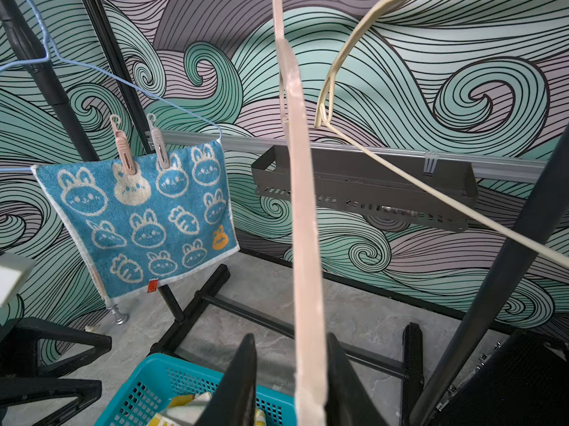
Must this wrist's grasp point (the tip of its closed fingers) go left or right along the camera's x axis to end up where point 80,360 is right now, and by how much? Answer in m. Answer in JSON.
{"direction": "left", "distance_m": 0.213}

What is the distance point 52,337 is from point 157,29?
65.5cm

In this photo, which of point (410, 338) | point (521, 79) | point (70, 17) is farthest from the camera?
point (70, 17)

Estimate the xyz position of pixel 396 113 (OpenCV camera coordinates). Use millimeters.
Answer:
(221, -183, 473)

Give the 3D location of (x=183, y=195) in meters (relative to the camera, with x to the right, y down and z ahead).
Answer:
(-0.170, -0.028, 0.403)

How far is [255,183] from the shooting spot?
50.4 centimetres

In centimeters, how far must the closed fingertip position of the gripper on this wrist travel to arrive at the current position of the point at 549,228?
21.4

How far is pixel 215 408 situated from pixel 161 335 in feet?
2.331

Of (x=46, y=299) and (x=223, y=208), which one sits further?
(x=46, y=299)

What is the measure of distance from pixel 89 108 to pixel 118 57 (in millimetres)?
157

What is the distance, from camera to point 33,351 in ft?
0.750

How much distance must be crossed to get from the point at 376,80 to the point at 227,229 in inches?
15.72

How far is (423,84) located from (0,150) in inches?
33.93

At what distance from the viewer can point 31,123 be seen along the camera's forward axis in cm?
54.4

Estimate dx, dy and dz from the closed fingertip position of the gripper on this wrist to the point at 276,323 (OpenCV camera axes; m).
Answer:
(-0.020, 0.218, 0.527)

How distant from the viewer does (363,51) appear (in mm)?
440

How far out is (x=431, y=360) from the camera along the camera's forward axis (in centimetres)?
54.3

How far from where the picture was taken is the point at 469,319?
25.9cm

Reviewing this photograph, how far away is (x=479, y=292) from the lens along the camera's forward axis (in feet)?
0.797

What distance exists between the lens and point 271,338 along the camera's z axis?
0.613 meters

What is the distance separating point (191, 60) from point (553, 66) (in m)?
0.695

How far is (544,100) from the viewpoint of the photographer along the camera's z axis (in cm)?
37.1

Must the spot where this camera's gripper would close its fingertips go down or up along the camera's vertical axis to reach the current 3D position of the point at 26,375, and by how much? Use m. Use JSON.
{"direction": "down", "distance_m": 0.091}

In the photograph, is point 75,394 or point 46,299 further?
point 46,299

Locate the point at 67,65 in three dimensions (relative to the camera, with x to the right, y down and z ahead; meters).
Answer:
(-0.545, -0.346, 0.598)

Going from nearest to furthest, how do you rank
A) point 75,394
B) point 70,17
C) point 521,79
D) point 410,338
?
1. point 75,394
2. point 521,79
3. point 410,338
4. point 70,17

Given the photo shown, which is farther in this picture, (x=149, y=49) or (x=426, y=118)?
(x=149, y=49)
